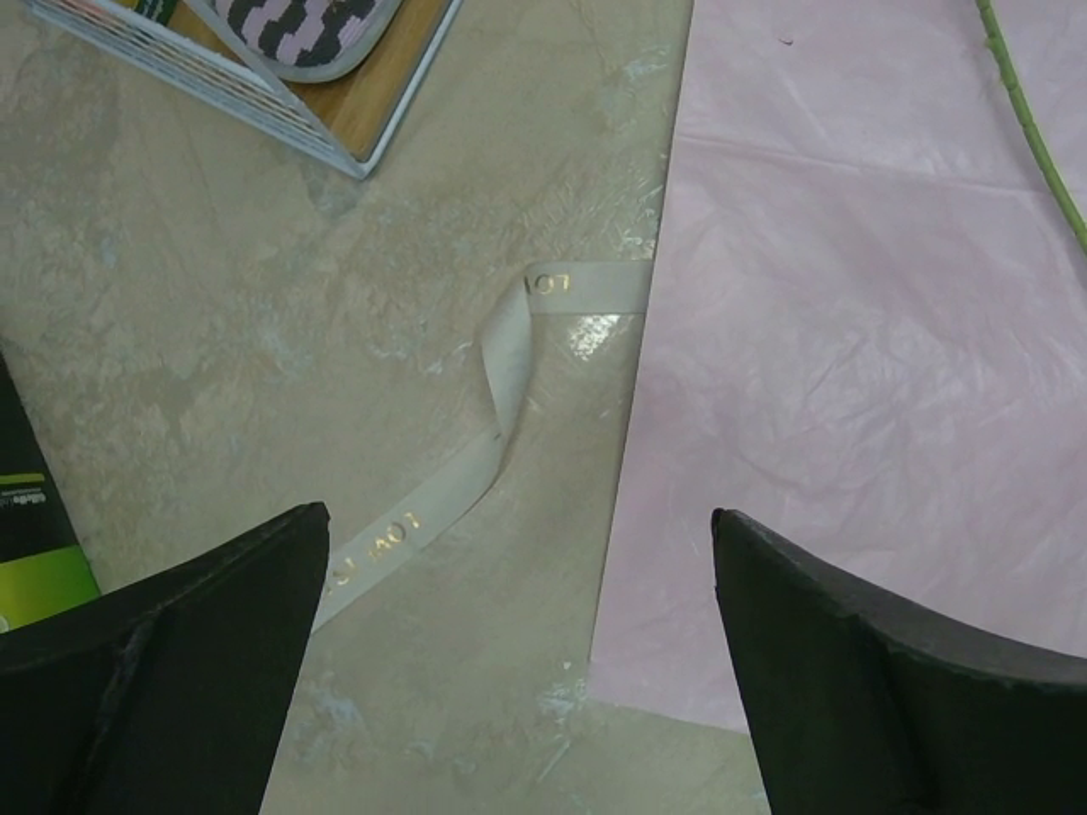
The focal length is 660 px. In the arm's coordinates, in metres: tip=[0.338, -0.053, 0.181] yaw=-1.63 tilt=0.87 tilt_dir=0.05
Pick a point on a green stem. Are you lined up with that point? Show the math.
Green stem: pixel (997, 46)
Spot straight below the gripper: (576, 473)
Error right in the picture ≈ 0.189 m
Error up in the picture ≈ 0.194 m
Picture right, in the arm's axes = (cos(yaw), sin(yaw)) = (cos(-1.63), sin(-1.63)) = (-0.059, -0.998)
Picture up, in the arm's axes = (-sin(yaw), cos(yaw)) = (0.998, -0.059)
Move = error right × picture right + error up × picture up = 0.189 × (-0.059, -0.998) + 0.194 × (0.998, -0.059) = (0.182, -0.200) m
Goal = tip + move = (0.338, -0.053) + (0.182, -0.200) = (0.520, -0.253) m
Distance to move = √(0.182² + (-0.200)²) = 0.270 m
Lined up (within 0.02 m)? 0.270 ≥ 0.02, so no
